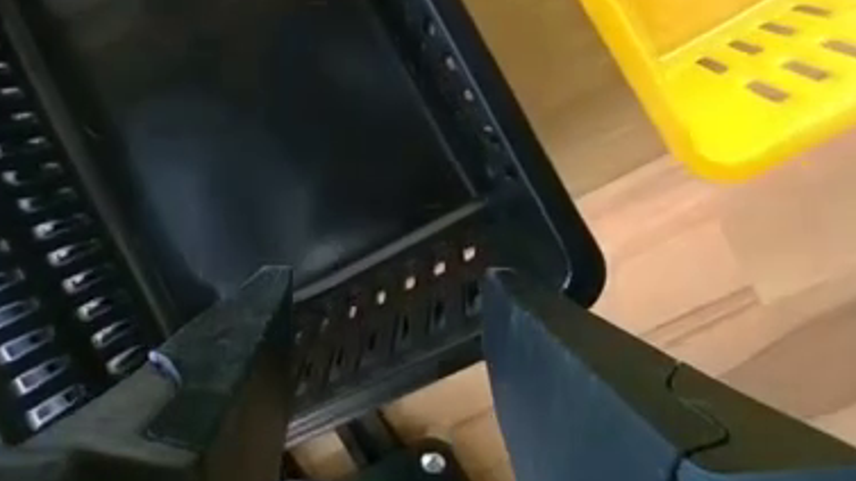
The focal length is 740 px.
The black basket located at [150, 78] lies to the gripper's left.
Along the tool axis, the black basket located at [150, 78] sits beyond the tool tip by 9.5 centimeters.
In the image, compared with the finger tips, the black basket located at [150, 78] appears higher.
